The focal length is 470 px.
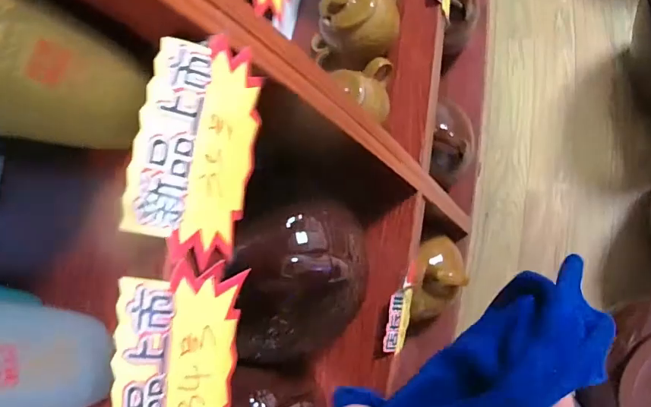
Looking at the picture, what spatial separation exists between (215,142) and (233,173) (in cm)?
3.3

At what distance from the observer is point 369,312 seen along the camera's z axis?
74.0cm

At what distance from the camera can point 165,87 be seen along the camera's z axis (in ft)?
0.889

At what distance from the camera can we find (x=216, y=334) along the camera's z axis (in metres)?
0.316

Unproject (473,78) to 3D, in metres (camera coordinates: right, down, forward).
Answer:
(0.423, -0.367, 1.272)

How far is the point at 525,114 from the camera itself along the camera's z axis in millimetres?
1146

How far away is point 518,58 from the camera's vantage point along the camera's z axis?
3.817ft

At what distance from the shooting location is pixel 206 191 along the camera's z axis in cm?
30.1

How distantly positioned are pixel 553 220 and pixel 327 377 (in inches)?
28.35

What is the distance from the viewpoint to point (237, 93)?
0.320m

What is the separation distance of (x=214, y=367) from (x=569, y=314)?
299 millimetres

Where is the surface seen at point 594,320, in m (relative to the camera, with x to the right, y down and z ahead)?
(0.254, 0.106, 0.379)

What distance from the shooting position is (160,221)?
0.880 ft

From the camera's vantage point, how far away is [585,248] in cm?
103.0

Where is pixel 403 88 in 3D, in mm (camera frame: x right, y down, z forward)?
(129, -196, 765)
